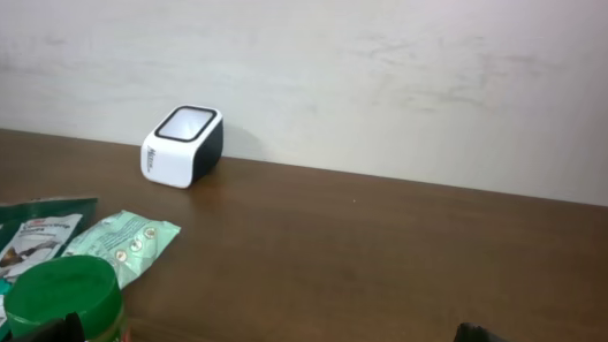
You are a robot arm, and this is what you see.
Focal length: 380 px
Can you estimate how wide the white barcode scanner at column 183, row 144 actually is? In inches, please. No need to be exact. About 5 in.
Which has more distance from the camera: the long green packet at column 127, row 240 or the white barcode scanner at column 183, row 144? the white barcode scanner
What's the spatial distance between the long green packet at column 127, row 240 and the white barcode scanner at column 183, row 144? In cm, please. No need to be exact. Just about 21 cm.
